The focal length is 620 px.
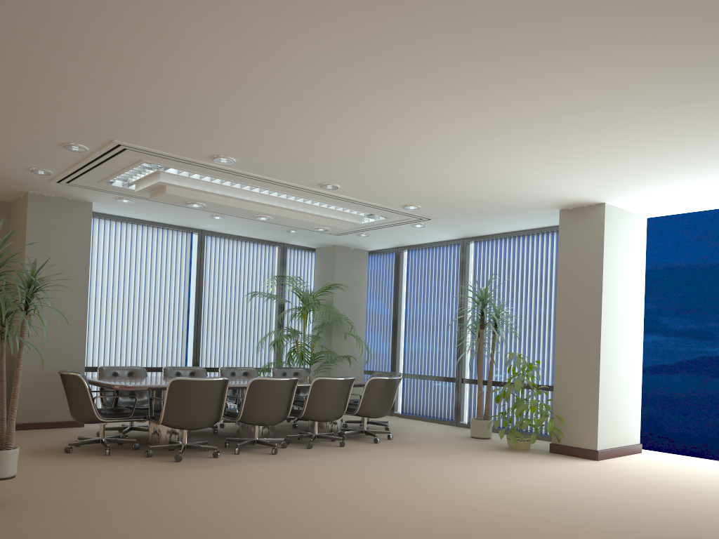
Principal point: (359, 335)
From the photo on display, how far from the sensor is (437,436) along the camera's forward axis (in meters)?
8.71

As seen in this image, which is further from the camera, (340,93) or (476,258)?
(476,258)

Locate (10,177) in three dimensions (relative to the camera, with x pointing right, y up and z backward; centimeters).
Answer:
(-406, 184, -720)

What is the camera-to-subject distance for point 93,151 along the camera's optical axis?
6061mm

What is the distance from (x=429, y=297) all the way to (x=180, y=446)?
5458 millimetres

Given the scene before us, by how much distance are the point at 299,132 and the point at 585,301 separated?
13.5 ft

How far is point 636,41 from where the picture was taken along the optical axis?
355 centimetres

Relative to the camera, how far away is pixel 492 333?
9.70 meters

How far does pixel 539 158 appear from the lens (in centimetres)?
574

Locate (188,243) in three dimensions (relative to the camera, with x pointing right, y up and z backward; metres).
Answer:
(-2.79, 1.50, -10.12)

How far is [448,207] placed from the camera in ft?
25.8

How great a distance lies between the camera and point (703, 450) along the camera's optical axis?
29.7m

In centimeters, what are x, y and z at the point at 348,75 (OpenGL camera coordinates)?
(-7, 174, -414)

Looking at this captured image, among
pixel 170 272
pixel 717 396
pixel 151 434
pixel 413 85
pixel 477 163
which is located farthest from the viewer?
pixel 717 396

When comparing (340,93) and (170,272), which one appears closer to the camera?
(340,93)

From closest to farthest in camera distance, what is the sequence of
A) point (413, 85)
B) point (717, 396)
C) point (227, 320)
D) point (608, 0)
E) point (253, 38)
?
point (608, 0), point (253, 38), point (413, 85), point (227, 320), point (717, 396)

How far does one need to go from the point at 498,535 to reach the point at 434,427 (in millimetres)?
5542

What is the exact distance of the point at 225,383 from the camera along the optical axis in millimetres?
6469

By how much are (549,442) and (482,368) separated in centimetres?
137

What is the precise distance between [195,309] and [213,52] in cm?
660

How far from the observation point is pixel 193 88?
4454mm

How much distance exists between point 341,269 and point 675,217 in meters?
25.4

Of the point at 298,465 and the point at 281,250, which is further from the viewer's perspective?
the point at 281,250
